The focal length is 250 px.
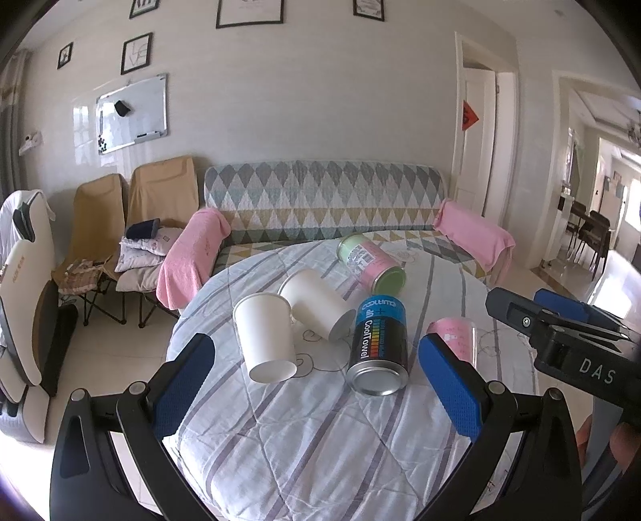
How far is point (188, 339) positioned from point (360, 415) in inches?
9.24

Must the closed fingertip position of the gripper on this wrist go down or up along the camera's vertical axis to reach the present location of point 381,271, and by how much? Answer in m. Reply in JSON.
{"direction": "up", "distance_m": 0.024}

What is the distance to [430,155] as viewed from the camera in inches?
62.03

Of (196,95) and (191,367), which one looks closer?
(191,367)

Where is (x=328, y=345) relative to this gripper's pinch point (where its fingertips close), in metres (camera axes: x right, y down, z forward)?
(0.018, 0.068, 0.168)

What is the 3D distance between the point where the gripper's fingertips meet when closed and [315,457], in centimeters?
14.4

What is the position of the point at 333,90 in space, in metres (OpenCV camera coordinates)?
(0.120, -1.074, 1.256)

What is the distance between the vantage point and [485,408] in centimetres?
5.4

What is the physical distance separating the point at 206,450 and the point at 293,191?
1.301 meters

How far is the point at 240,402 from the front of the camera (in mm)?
220

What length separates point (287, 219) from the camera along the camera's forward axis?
4.456 ft

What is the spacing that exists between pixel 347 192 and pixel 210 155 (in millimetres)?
862

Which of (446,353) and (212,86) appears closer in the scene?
(446,353)

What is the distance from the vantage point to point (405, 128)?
57.03 inches

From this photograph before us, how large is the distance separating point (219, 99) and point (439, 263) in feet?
4.744

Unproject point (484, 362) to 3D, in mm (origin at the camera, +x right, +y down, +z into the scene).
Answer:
(225, 130, 251)

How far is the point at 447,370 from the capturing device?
0.078m

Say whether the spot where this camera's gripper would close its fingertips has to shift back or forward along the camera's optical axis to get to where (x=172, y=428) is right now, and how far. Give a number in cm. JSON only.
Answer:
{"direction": "back", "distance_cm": 7.1}

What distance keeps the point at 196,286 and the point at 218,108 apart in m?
1.078

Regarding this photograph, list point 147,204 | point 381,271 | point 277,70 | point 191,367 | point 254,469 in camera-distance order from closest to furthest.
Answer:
point 191,367 → point 254,469 → point 381,271 → point 277,70 → point 147,204

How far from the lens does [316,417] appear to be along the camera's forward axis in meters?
0.211

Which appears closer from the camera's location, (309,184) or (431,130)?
(309,184)

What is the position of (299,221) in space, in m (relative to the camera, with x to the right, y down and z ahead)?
(-0.085, -0.237, 1.373)

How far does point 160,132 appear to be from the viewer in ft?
3.762

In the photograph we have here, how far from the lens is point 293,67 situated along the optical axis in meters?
1.140

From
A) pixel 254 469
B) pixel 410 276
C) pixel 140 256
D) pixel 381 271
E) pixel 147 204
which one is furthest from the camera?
pixel 147 204

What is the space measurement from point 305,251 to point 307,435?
372mm
